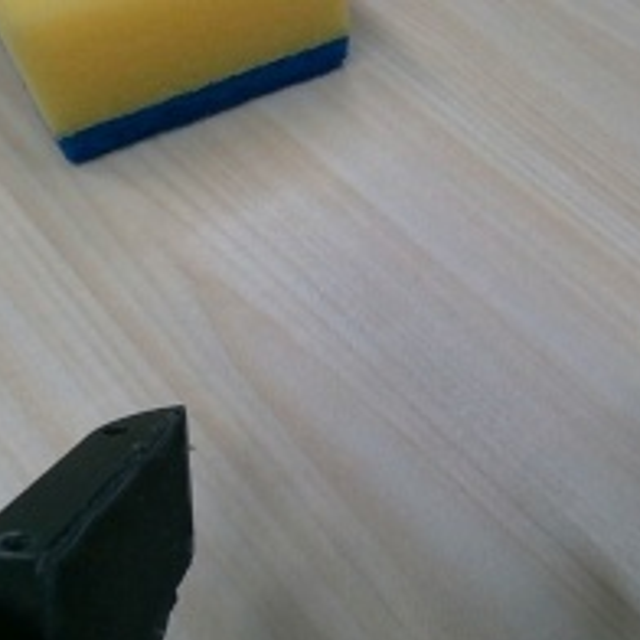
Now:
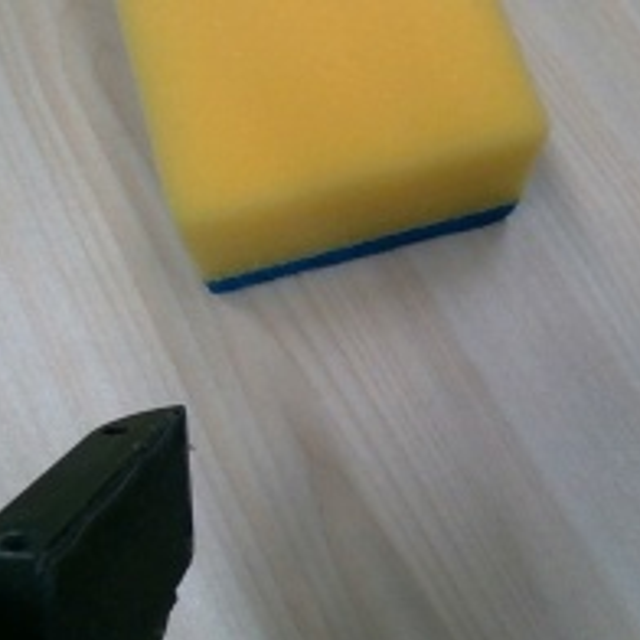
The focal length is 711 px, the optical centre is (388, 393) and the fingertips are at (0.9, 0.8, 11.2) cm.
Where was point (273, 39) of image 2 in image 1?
out of view
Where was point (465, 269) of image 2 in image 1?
[329, 119]
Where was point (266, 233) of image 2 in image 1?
[106, 56]
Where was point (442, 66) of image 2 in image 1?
out of view
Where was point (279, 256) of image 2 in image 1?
[127, 100]
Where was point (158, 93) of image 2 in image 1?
out of view
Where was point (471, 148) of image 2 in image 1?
out of view
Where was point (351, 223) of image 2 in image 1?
[191, 51]
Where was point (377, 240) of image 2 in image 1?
[221, 82]
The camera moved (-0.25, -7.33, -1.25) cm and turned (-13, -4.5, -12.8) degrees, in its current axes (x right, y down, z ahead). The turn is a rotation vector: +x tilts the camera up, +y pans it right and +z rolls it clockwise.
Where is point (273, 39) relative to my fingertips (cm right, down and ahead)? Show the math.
Match in image 1: out of view, so can't triangulate
Depth ≈ 12.7 cm
Right of the camera = (x - centre x) · depth / focal length = (273 - 388) · 12.7 / 711 = -2.1 cm
Down from the camera = (y - centre y) · depth / focal length = (39 - 393) · 12.7 / 711 = -6.3 cm
From the fingertips = (right, down, depth) - fingertips = (-2.1, -6.3, 12.7) - (0.9, 0.8, 11.2) = (-3.0, -7.1, 1.5) cm
Between the fingers? no
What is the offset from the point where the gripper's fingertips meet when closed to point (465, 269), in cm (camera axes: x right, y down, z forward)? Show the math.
Match in image 1: (329, 119)
Lens distortion: small
With the camera's turn undone = (329, 119) rotated by (13, 4.5, 12.8) degrees = (470, -87)
Disparity in y = -87 - 269 = -356 px
Pixels from centre = -87 - 393 = -480 px
Depth = (focal length · move down - pixels from centre · move ahead) / disparity = (711 · (-7.33) - (-480) · (-1.25)) / (-356) = (-5211.63 - 600) / (-356) = -5811.63 / (-356) = 16.3 cm
Right of the camera = (x - centre x) · depth / focal length = (465 - 388) · 16.3 / 711 = 1.8 cm
Down from the camera = (y - centre y) · depth / focal length = (269 - 393) · 16.3 / 711 = -2.8 cm
From the fingertips = (right, down, depth) - fingertips = (1.8, -2.8, 16.3) - (0.9, 0.8, 11.2) = (0.9, -3.6, 5.1) cm
Between the fingers? no
